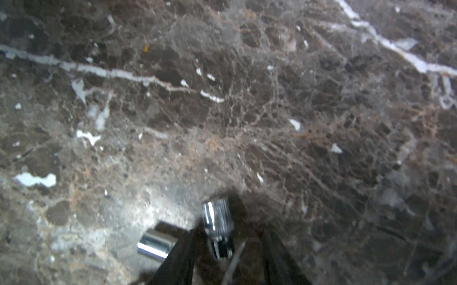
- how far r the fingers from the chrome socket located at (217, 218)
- 1.5 cm
